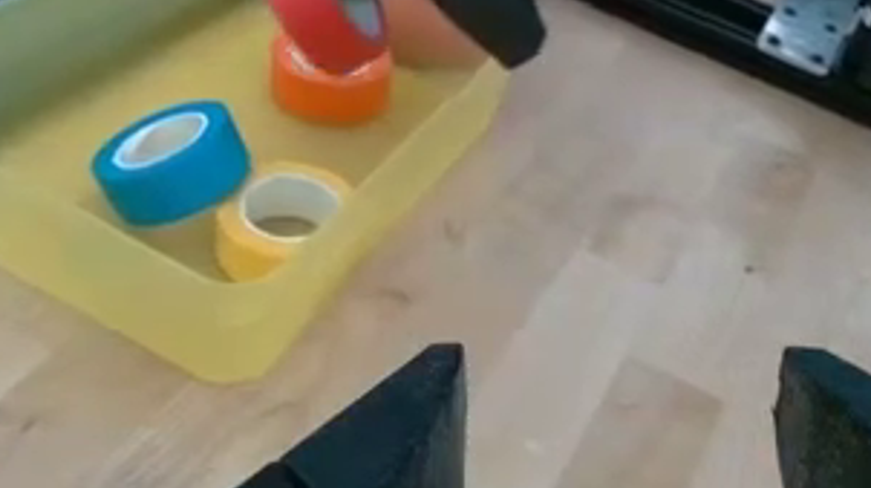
(1) Is the width of the blue tape roll near (165, 157) too great for fingers that open to 4 inches? Return JSON.
Solution: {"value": false}
(2) how far and which way, in camera directions (left/right, up/down, forward/back), is the blue tape roll near (165, 157) from the yellow roll near (284, 218)? Report lengths in inches. Use signs: + is right and down and forward. Return JSON.
Solution: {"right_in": -1.6, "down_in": -1.0, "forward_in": -1.3}
